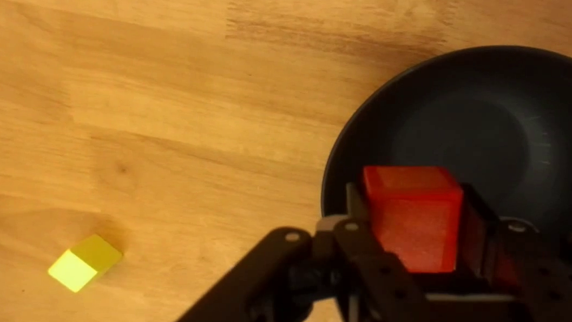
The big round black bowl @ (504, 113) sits 25.0 cm from the camera.
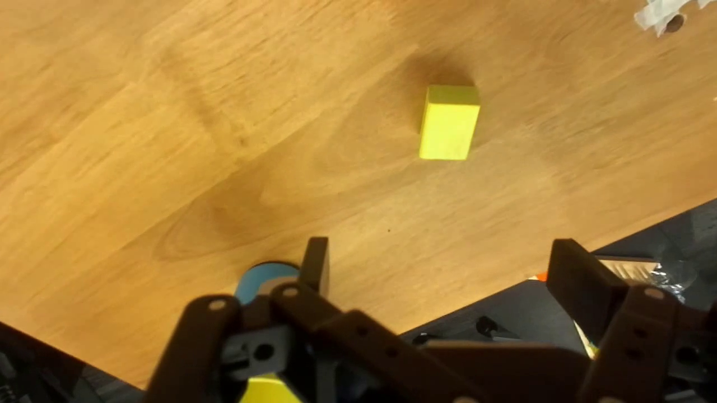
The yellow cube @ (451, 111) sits 22.1 cm from the camera.
